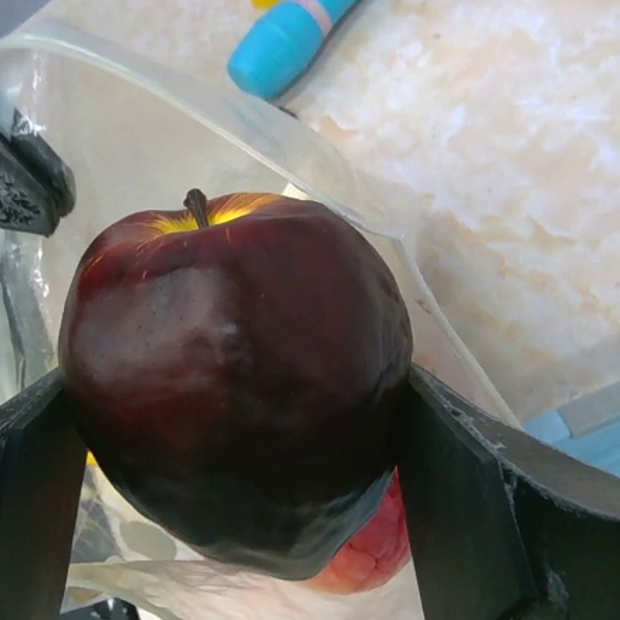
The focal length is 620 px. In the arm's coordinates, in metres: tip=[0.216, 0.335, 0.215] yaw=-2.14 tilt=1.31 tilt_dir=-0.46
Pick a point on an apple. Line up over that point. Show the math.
Apple: at (233, 346)
Going straight down, the gripper lands at: (245, 375)
Error right in the image ≈ 0.017 m
Error up in the image ≈ -0.009 m (measured parallel to the ground, though from here the point appears above the landing spot)
Image right, in the arm's axes = (cos(yaw), sin(yaw)) = (cos(-2.14), sin(-2.14)) = (-0.539, -0.842)
Image up, in the arm's axes = (-sin(yaw), cos(yaw)) = (0.842, -0.539)
Move = error right · image right + error up · image up = 0.017 · (-0.539, -0.842) + (-0.009) · (0.842, -0.539) = (-0.017, -0.009) m
Target = tip + move = (0.216, 0.335) + (-0.017, -0.009) = (0.199, 0.326) m
Distance to move = √((-0.017)² + (-0.009)²) = 0.019 m
Lined up already (within 0.02 m)? 0.019 < 0.02, so yes
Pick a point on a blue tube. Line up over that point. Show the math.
Blue tube: at (284, 39)
Going straight down, the gripper lands at: (245, 375)
Error right in the image ≈ -0.037 m (measured parallel to the ground, though from here the point appears right of the landing spot)
Error up in the image ≈ 0.269 m
Image right, in the arm's axes = (cos(yaw), sin(yaw)) = (cos(-2.14), sin(-2.14)) = (-0.539, -0.842)
Image up, in the arm's axes = (-sin(yaw), cos(yaw)) = (0.842, -0.539)
Move = error right · image right + error up · image up = -0.037 · (-0.539, -0.842) + 0.269 · (0.842, -0.539) = (0.246, -0.114) m
Target = tip + move = (0.216, 0.335) + (0.246, -0.114) = (0.462, 0.221) m
Distance to move = √(0.246² + (-0.114)²) = 0.271 m
Lined up already (within 0.02 m)? 0.271 ≥ 0.02, so no
